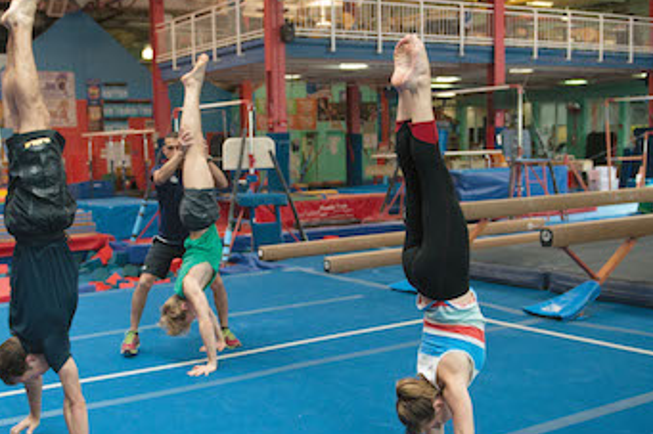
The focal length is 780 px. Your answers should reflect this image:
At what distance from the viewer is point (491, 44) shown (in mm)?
17906

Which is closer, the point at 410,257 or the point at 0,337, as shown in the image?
the point at 410,257

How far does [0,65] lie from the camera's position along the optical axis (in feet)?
72.8

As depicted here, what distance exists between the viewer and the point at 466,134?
30.4m

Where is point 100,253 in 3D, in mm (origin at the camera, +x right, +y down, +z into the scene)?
(-3285, 527, 11130)

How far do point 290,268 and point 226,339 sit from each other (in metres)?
4.00

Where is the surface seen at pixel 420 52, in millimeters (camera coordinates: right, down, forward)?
(353, -625, 3054)

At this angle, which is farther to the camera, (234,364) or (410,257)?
(234,364)

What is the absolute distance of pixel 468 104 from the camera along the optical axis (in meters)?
29.1

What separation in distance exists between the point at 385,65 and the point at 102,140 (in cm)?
983

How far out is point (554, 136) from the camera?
95.1 feet

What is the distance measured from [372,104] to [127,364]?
22.8m

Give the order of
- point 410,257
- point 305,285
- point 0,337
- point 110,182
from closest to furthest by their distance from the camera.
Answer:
point 410,257 < point 0,337 < point 305,285 < point 110,182

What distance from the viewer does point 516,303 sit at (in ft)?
24.4

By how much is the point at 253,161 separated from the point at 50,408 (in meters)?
6.34

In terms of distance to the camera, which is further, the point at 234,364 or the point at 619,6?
the point at 619,6

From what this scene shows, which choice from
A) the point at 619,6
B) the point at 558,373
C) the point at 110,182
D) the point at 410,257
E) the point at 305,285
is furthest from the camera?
the point at 619,6

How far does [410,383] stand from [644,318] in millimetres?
4224

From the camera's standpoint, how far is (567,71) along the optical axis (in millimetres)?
21303

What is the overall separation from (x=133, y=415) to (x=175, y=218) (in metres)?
1.86

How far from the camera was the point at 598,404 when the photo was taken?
4.54m

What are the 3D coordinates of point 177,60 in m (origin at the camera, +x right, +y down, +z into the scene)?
(-3.56, -3.73, 18.60)

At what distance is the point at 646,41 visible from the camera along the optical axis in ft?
70.1
